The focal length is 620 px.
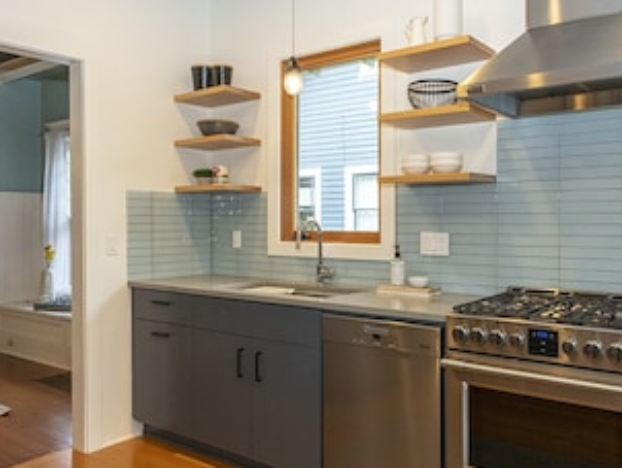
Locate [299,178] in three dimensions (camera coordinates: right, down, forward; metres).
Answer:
(-0.06, -0.34, 3.81)

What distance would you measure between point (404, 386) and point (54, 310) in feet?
14.2

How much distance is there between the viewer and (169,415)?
3.57m

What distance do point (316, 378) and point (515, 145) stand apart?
56.3 inches

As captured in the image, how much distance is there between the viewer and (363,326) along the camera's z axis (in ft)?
8.72

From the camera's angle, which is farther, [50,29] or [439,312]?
[50,29]

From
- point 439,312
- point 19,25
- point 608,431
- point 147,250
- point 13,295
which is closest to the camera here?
point 608,431

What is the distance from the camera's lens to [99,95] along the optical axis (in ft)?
12.0

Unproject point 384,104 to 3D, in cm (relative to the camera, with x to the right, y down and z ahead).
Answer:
(40, -70, 332)

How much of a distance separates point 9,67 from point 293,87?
4049 millimetres

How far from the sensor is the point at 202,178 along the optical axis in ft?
13.4

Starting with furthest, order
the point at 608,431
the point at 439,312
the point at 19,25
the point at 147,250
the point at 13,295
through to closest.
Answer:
the point at 13,295
the point at 147,250
the point at 19,25
the point at 439,312
the point at 608,431

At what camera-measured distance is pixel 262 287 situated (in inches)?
142

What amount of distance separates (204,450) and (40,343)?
298cm

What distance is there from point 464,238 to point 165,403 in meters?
1.93

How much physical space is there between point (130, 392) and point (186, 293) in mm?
840

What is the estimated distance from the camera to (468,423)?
233 centimetres

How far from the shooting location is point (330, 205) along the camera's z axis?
3651 millimetres

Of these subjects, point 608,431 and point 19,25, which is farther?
point 19,25

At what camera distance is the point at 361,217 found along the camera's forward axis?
3.51 metres

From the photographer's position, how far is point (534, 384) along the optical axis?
2.12 meters

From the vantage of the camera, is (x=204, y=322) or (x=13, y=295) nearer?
(x=204, y=322)

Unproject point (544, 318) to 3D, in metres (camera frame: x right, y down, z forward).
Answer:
(0.84, 0.30, 2.15)
